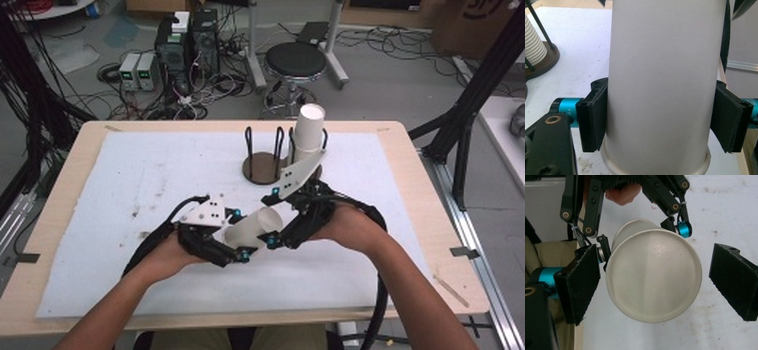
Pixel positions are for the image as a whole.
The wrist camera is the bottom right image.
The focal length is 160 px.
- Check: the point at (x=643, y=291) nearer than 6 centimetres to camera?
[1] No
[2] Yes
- [1]
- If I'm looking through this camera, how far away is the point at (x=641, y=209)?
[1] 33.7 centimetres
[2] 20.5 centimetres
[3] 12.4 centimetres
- [1]
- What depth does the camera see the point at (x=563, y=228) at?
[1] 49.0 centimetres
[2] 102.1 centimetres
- [2]
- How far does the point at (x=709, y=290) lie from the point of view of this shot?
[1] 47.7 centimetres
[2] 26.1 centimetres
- [2]
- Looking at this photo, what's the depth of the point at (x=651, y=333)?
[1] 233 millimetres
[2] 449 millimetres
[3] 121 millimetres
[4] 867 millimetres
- [1]
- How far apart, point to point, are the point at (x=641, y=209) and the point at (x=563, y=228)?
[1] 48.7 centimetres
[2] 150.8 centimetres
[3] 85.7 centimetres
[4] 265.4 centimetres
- [3]
